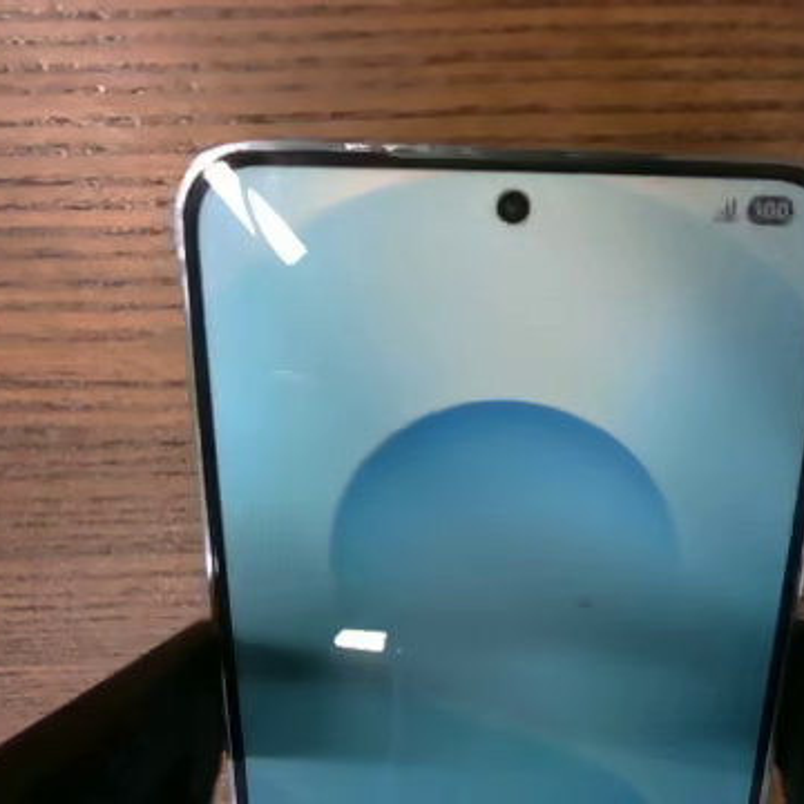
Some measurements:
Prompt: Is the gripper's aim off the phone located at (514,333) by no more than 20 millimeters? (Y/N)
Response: N

